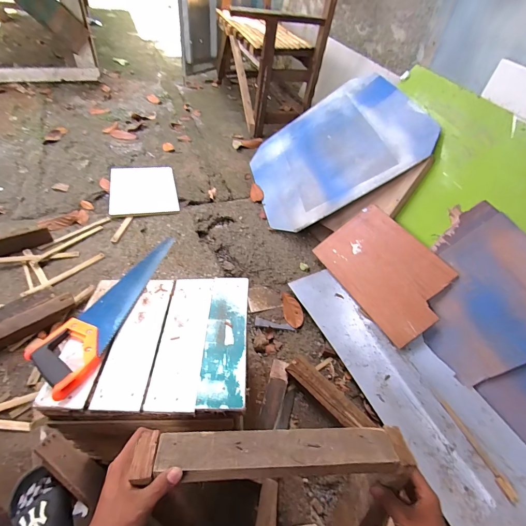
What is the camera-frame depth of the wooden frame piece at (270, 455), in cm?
42.2
